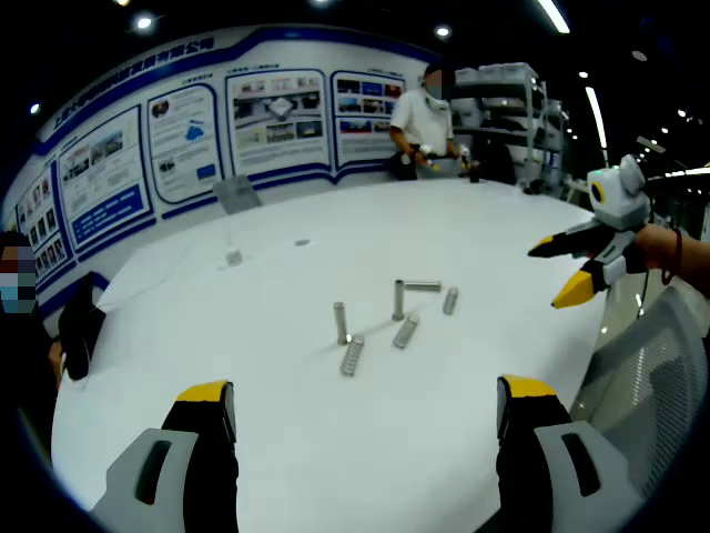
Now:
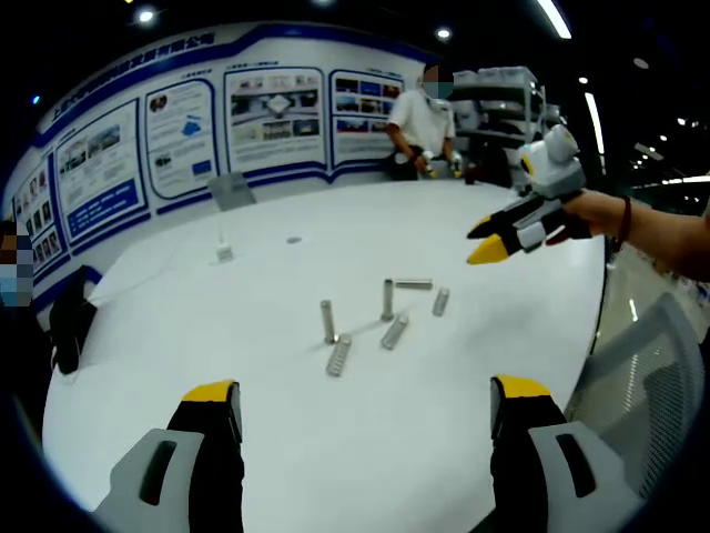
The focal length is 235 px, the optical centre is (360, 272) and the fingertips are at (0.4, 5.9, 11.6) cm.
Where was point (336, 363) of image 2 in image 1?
[349, 363]
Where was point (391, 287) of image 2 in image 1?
[401, 287]
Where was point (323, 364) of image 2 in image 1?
[336, 365]
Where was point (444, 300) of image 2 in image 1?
[453, 299]
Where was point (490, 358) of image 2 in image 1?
[498, 354]
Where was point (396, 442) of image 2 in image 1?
[408, 440]
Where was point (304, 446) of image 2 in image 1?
[318, 446]
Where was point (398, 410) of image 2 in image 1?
[411, 408]
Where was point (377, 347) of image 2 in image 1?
[390, 346]
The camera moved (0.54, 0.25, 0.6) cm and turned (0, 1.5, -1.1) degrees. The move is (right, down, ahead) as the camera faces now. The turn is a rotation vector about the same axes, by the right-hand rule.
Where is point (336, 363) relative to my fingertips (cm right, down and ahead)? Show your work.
In image 1: (349, 363)
Lens distortion: small
Without the rotation = (349, 363) rotated by (0, -1.5, 1.1) degrees = (341, 363)
Disparity in x = 341 - 336 = 5 px, too small to triangulate
Depth by eye ≈ 24.0 cm
Right of the camera ≈ -2.6 cm
Down from the camera ≈ 9.9 cm
From the fingertips = (right, down, depth) - fingertips = (-2.6, 9.9, 24.0) - (0.4, 5.9, 11.6) = (-3.0, 4.0, 12.4) cm
Would closing now pinch that exact spot? no
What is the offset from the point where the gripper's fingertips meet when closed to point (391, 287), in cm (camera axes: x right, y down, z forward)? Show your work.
In image 1: (401, 287)
Lens distortion: small
Without the rotation = (401, 287) rotated by (0, -1.5, 1.1) degrees = (394, 288)
Disparity in x = 394 - 391 = 3 px, too small to triangulate
Depth by eye ≈ 28.3 cm
Right of the camera = (x - centre x) · depth / focal length = (391 - 360) · 28.3 / 235 = 3.7 cm
Down from the camera = (y - centre y) · depth / focal length = (287 - 272) · 28.3 / 235 = 1.8 cm
From the fingertips = (right, down, depth) - fingertips = (3.7, 1.8, 28.3) - (0.4, 5.9, 11.6) = (3.3, -4.1, 16.7) cm
Would closing now pinch that exact spot? no
